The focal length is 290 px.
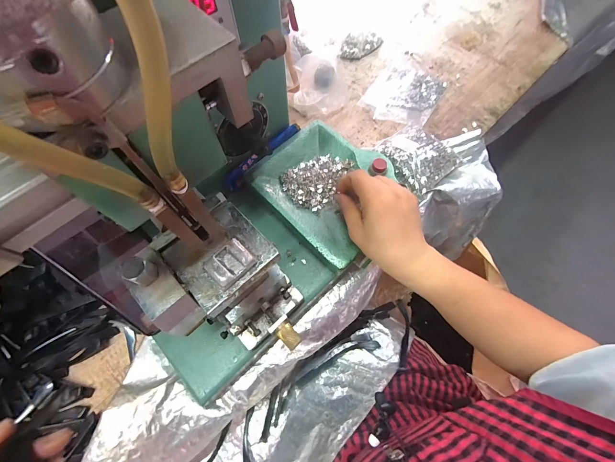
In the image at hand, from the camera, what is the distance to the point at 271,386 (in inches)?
15.38

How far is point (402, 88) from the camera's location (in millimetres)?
620

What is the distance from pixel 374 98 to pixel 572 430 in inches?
22.43

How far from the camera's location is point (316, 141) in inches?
17.73

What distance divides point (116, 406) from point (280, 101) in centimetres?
42.8

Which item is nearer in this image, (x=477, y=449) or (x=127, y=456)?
(x=477, y=449)

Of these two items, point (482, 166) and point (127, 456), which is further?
point (482, 166)

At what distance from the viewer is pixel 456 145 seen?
53.7 cm

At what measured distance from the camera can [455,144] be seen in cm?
53.2

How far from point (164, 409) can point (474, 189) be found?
22.19 inches

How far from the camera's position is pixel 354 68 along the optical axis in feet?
2.102

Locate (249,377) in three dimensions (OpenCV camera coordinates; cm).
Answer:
(-7.5, 19.0, 37.5)

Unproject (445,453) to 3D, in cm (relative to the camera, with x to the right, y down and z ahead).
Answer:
(11.0, 17.6, 23.0)

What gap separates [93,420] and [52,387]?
0.065 meters

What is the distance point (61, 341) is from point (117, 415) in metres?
0.142

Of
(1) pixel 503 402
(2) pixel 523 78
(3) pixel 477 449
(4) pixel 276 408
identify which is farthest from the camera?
(2) pixel 523 78

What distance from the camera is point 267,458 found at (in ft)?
1.431

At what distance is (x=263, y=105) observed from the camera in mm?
364

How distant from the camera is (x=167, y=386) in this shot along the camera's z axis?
1.193 ft

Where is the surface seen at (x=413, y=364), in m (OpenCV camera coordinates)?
(0.173, 0.218, 0.474)

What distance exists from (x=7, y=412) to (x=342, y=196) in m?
0.475

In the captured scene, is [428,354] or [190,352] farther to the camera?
[428,354]

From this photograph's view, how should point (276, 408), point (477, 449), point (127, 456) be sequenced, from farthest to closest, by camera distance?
point (276, 408), point (127, 456), point (477, 449)
